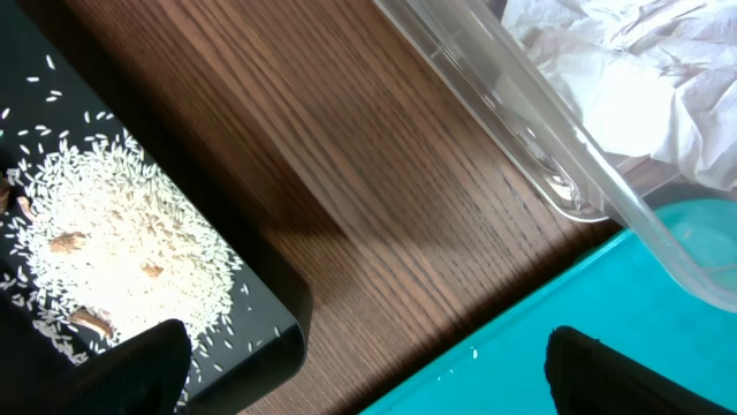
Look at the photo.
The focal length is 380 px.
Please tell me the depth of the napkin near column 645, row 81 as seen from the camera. About 17.2cm
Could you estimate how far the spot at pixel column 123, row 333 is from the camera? About 23.9cm
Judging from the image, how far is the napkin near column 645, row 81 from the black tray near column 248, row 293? About 23.6cm
